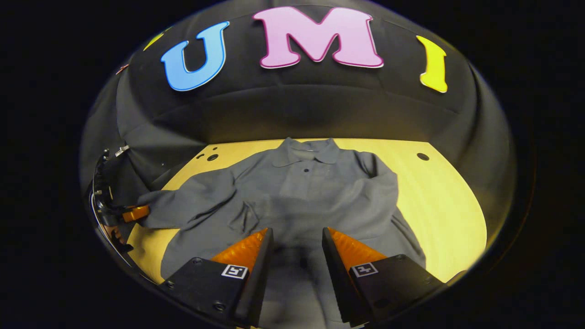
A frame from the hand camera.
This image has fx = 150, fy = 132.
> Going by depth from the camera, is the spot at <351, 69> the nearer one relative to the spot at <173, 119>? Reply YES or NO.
YES
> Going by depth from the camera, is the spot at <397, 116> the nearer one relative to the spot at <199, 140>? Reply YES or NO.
YES
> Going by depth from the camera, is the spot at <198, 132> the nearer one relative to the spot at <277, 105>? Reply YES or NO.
NO
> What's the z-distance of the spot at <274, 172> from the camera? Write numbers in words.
forty-three centimetres
